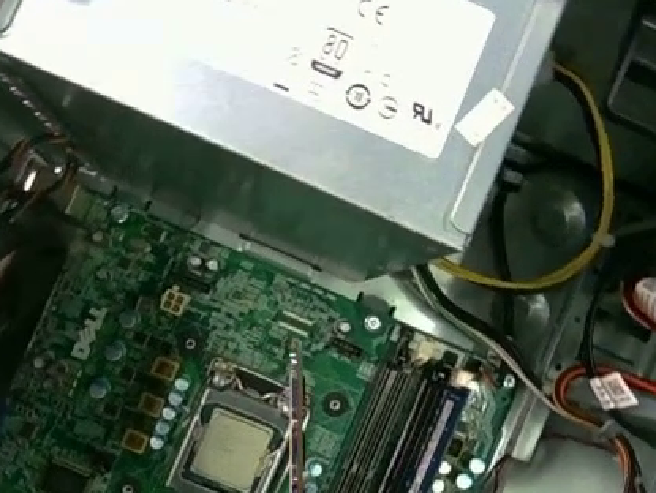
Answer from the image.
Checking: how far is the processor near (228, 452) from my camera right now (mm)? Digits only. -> 281
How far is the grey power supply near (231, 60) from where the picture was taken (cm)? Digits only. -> 16.3
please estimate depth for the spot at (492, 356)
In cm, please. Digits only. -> 30.8
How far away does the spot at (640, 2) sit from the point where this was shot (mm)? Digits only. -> 180
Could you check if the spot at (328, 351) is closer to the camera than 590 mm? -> yes
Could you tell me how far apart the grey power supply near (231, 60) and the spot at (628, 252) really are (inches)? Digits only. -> 9.0
